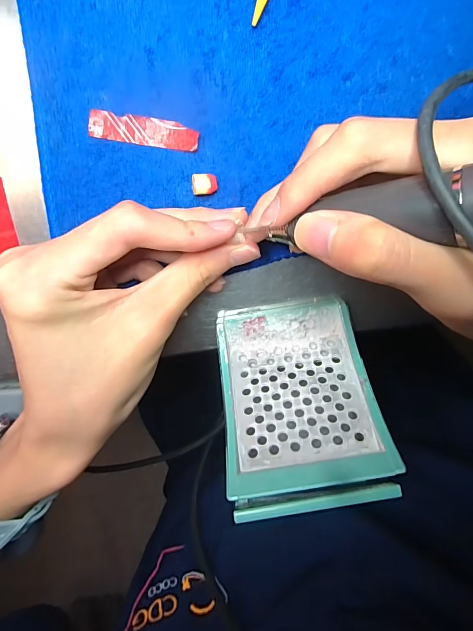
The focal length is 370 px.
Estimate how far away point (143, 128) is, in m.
0.197
